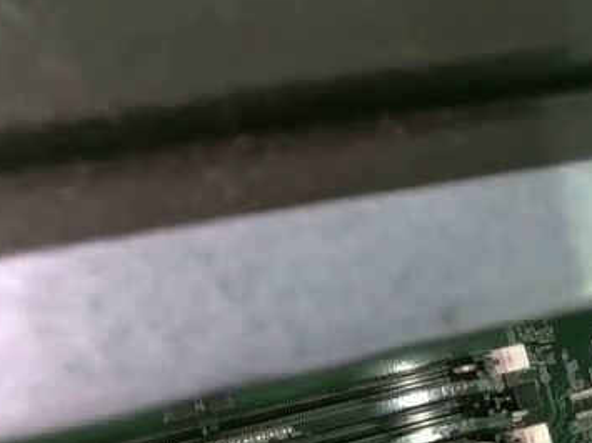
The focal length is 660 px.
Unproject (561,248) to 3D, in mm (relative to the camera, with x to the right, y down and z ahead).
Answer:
(12, 1, 29)

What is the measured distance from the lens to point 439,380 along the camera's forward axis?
0.179m

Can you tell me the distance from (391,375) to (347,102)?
0.519 ft

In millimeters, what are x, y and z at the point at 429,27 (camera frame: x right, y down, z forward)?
(6, -8, 29)

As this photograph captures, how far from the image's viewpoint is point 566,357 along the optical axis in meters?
0.192

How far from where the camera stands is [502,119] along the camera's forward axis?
0.099 feet

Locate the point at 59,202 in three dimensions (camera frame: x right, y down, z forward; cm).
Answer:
(-0.9, -0.1, 2.5)

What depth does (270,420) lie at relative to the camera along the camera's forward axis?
0.169m

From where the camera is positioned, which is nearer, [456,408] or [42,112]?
[42,112]

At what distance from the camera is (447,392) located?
17.8 centimetres

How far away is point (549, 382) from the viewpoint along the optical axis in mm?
189

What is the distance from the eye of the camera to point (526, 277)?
0.092 feet

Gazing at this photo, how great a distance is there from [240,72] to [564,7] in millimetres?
15

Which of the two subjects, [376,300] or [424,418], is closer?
[376,300]

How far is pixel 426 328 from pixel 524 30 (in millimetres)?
14

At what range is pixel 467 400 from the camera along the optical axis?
0.178 metres

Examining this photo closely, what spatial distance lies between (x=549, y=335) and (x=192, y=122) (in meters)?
0.188

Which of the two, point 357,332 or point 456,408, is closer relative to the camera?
point 357,332

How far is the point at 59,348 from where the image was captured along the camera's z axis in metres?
0.024
